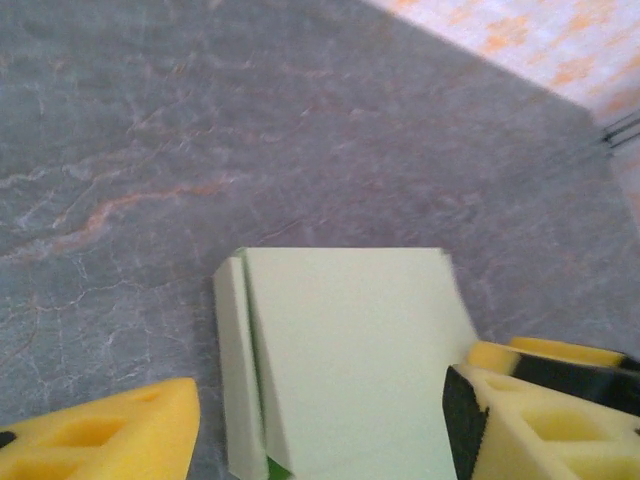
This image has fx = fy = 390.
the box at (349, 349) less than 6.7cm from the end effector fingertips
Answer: nope
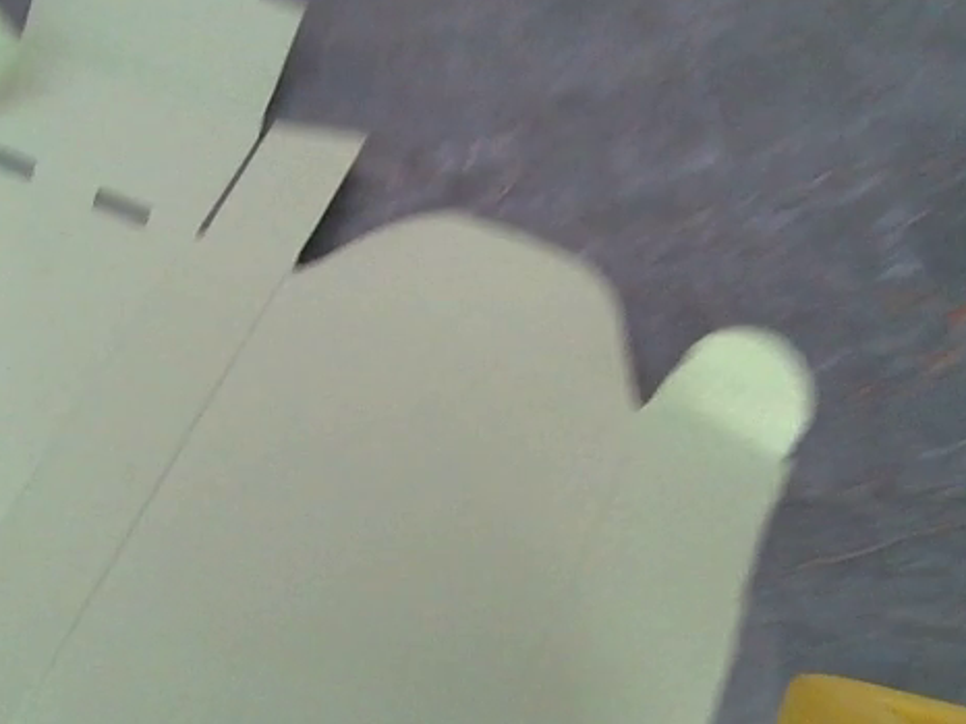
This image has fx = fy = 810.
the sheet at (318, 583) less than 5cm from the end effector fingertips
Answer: nope
